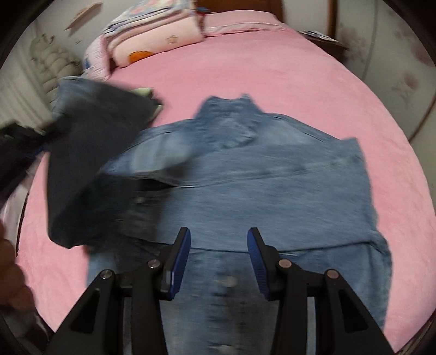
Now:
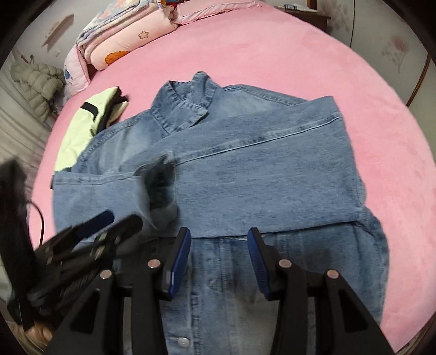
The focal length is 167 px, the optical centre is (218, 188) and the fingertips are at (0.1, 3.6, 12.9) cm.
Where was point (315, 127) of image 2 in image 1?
[344, 164]
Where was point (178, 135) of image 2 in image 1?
[227, 153]
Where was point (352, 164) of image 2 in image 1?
[370, 197]
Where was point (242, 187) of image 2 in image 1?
[286, 209]
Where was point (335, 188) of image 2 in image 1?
[358, 215]
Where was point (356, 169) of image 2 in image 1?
[373, 202]
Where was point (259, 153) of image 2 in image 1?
[300, 181]
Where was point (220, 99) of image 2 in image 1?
[265, 125]
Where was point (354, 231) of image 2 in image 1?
[368, 249]
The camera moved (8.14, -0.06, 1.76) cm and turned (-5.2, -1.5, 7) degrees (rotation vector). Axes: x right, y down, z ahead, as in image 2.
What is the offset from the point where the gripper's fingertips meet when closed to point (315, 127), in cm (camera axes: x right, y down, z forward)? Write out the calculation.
In image 1: (344, 164)
Lens distortion: too large to triangulate
Depth by eye: about 21.5 cm
Right of the camera: about 15.0 cm
Down from the camera: about -9.4 cm
Offset = (right, down, depth) - fingertips = (15.0, -9.4, 21.5) - (0.1, 3.6, 12.9) = (14.9, -13.0, 8.6) cm
Between the fingers? no
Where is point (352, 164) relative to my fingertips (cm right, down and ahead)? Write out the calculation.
In image 1: (370, 197)
Lens distortion: too large to triangulate
Depth by eye: about 16.8 cm
Right of the camera: about 17.9 cm
Down from the camera: about -3.2 cm
Offset = (right, down, depth) - fingertips = (17.9, -3.2, 16.8) - (0.1, 3.6, 12.9) = (17.8, -6.8, 3.9) cm
Between the fingers? no
